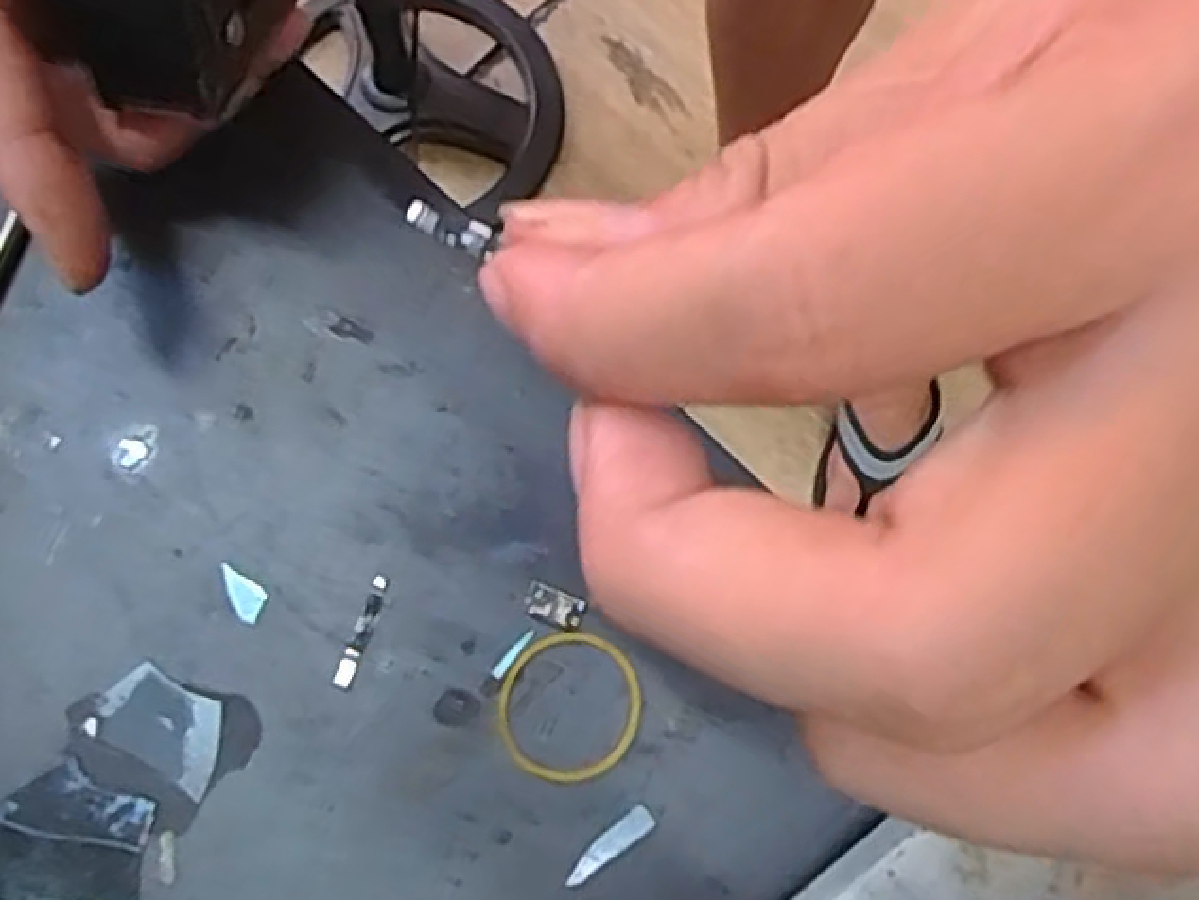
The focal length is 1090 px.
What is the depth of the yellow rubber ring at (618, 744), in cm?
21.4
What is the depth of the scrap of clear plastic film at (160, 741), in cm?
21.3
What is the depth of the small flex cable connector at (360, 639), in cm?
21.8
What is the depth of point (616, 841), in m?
0.205
